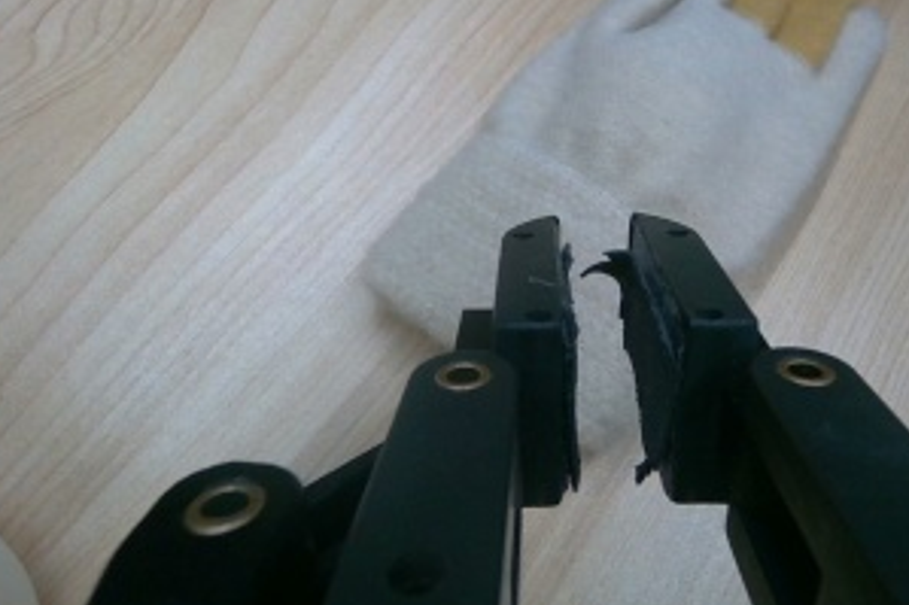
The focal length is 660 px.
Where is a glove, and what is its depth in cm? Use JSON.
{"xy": [673, 120], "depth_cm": 17.3}
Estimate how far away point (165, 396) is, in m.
0.147
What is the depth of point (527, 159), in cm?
16.5
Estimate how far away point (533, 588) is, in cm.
14.2
